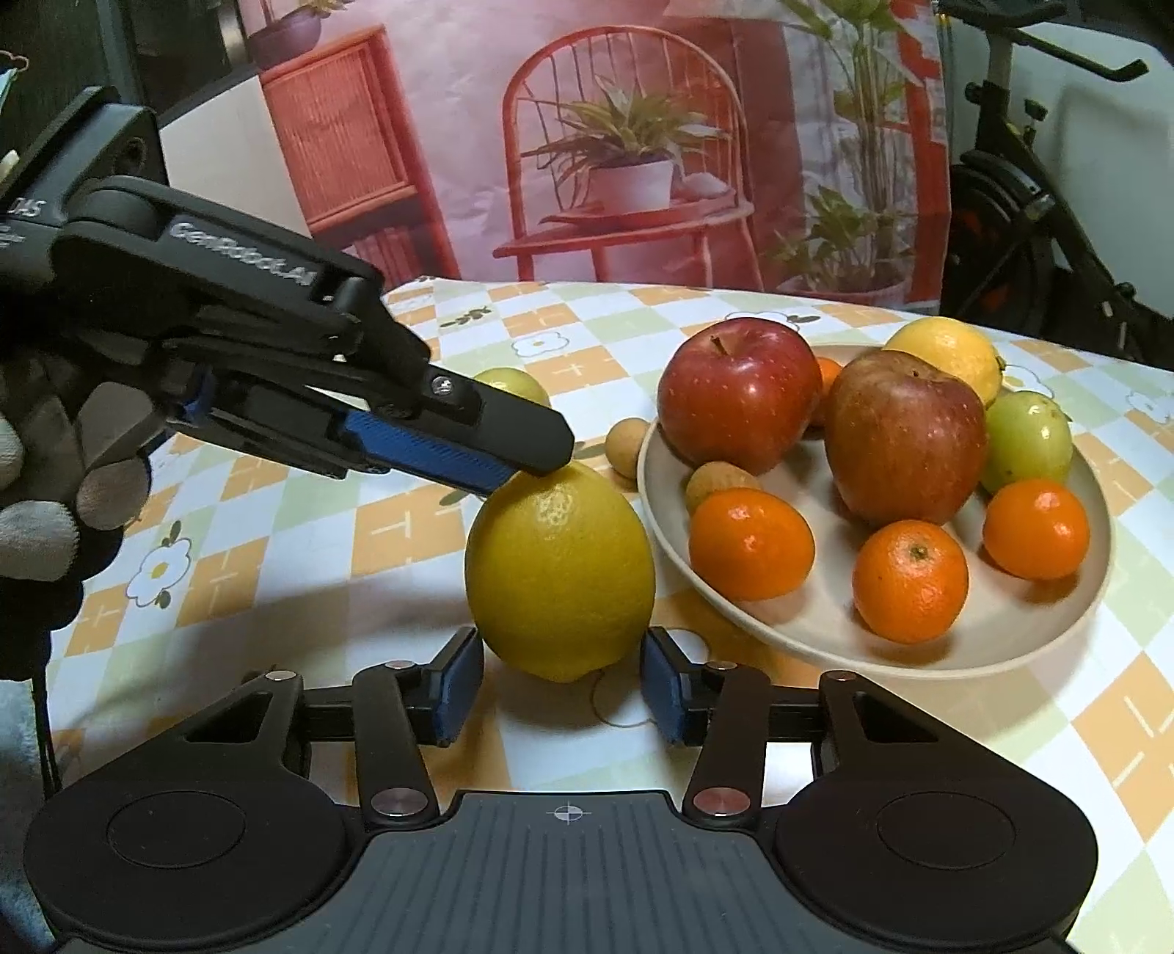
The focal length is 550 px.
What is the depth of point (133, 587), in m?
0.26
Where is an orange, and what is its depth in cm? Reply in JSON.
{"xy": [752, 544], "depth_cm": 15.4}
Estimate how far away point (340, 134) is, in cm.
63.1
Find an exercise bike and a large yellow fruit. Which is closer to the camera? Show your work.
Exercise bike: at (996, 276), depth ≈ 82.1 cm
Large yellow fruit: at (560, 574), depth ≈ 12.6 cm
Depths: 12.6 < 82.1
Answer: large yellow fruit
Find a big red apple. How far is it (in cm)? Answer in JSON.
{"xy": [739, 392], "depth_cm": 18.1}
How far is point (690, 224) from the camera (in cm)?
82.1
